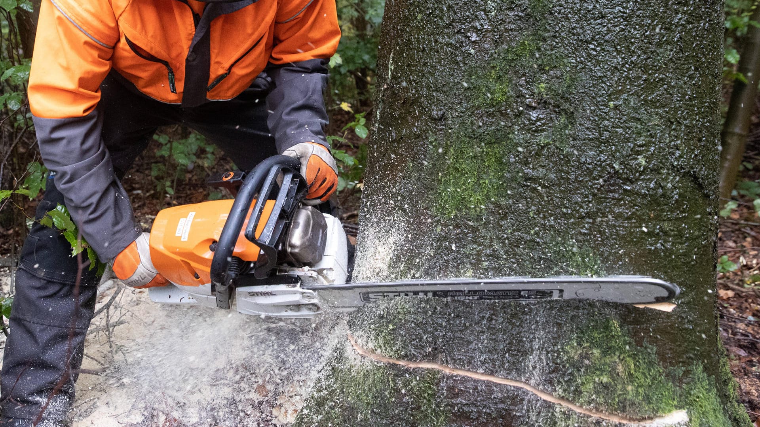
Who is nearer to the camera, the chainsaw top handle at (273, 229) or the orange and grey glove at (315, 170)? chainsaw top handle
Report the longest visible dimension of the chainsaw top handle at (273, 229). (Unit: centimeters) 28.9
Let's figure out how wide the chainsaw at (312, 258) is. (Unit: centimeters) 27.8
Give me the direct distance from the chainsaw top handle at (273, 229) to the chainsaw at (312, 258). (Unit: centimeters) 11.1
